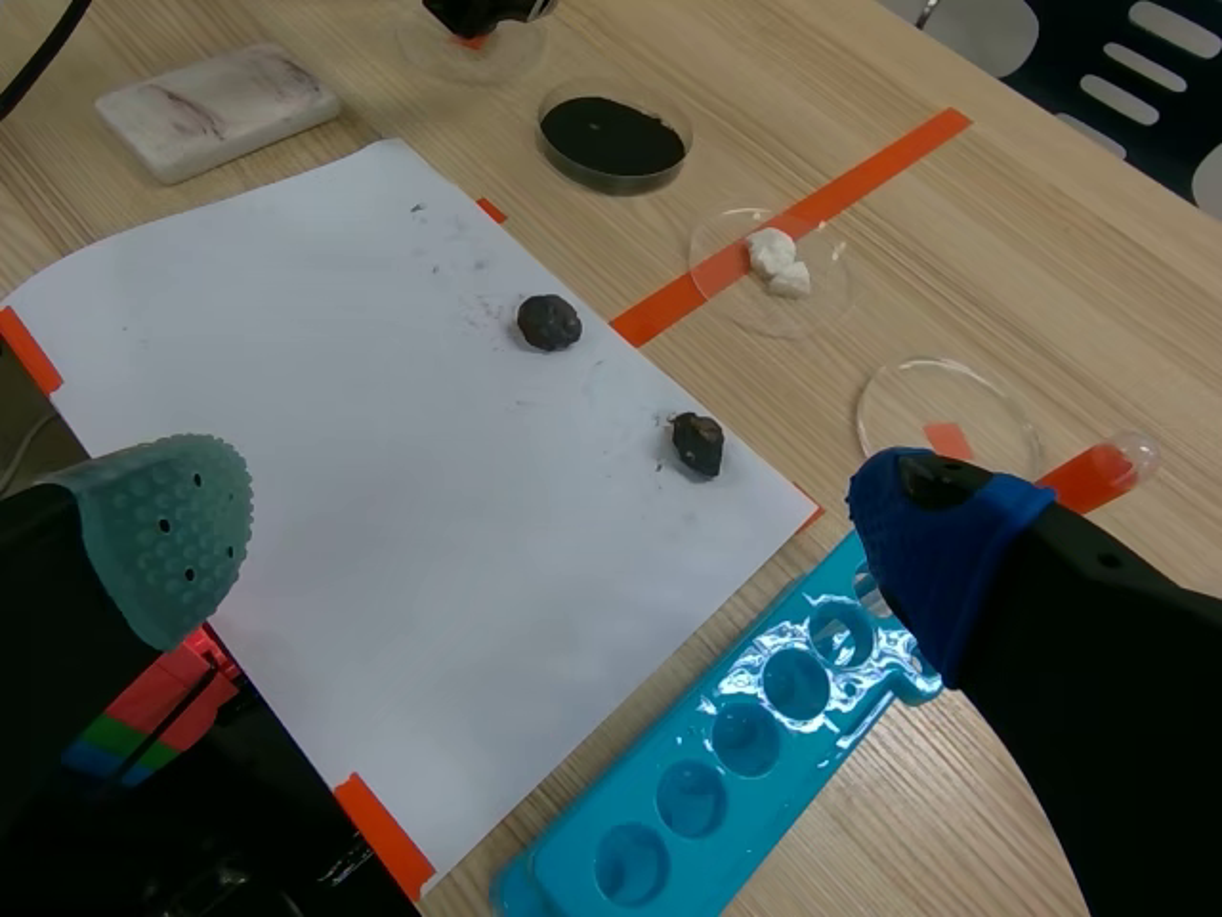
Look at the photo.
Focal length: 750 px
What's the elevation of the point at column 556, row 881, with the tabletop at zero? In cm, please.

2.2 centimetres

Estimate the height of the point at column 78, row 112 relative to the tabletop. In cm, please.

0.0 centimetres

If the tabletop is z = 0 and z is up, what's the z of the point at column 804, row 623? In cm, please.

1.8 centimetres

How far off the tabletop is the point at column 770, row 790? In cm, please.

2.0 centimetres

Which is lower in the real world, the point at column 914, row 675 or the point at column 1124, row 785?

the point at column 914, row 675

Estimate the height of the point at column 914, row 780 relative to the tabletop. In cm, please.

0.0 centimetres

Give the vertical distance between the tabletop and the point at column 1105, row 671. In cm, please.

21.9 centimetres

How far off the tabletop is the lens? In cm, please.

28.4 centimetres

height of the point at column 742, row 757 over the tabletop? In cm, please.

1.6 centimetres

